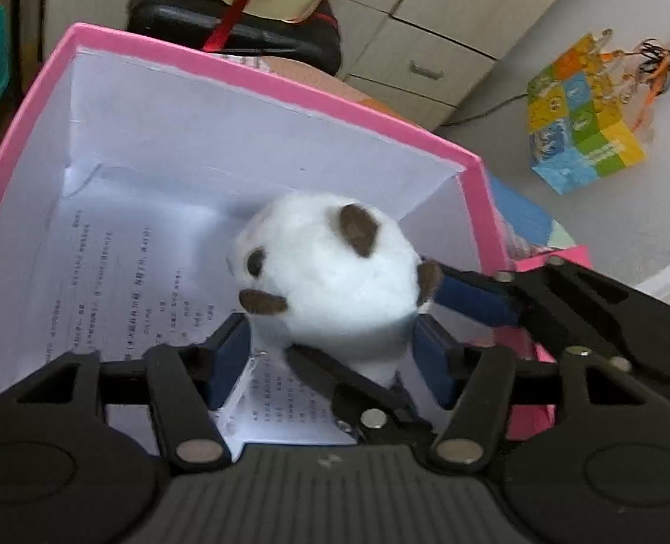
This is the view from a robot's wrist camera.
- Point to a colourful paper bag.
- (583, 139)
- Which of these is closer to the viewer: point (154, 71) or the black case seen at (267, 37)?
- point (154, 71)
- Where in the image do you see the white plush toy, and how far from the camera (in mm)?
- (328, 281), 137 mm
